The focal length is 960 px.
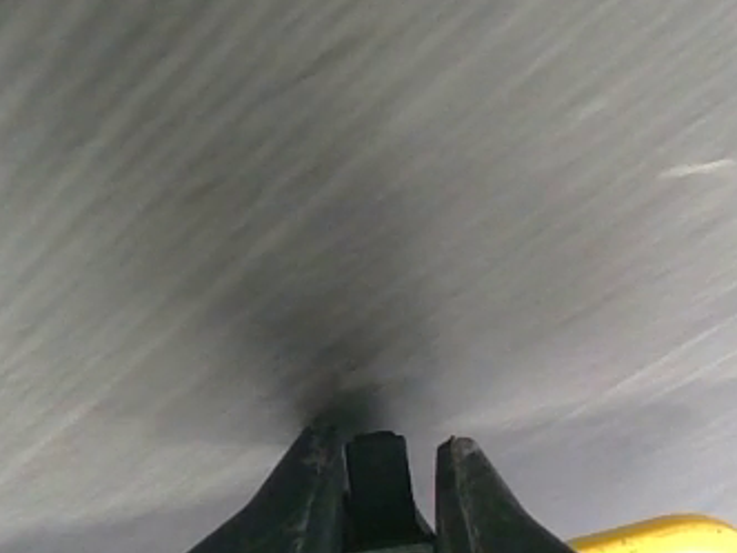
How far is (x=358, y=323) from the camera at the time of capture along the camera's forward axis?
0.122 metres

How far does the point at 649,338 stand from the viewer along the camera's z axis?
14.9 cm

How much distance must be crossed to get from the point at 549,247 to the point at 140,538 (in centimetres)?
8.9

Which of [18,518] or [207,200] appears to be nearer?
[207,200]

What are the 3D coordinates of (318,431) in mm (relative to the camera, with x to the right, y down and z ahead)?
(-7, 23, 143)

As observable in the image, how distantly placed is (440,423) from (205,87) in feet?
0.287

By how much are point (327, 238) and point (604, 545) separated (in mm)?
85

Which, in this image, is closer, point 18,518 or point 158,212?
point 158,212

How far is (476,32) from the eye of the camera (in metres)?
0.085

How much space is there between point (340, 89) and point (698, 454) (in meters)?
0.156

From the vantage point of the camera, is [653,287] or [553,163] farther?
[653,287]

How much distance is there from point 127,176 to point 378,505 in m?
0.063

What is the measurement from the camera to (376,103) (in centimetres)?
8.9

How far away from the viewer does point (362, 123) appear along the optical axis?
9.0 cm

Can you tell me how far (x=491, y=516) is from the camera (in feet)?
0.341

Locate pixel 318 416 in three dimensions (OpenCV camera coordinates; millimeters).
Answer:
(-7, 21, 141)

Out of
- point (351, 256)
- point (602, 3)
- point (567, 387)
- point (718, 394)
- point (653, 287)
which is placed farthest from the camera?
point (718, 394)

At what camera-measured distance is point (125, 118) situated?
82 millimetres

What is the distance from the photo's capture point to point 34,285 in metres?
0.098

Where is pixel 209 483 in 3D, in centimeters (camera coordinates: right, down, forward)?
(-2.5, 3.3, 15.1)

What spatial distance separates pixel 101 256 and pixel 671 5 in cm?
5.9

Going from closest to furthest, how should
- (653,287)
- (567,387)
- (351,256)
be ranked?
1. (351,256)
2. (653,287)
3. (567,387)

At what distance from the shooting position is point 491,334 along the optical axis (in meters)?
0.134
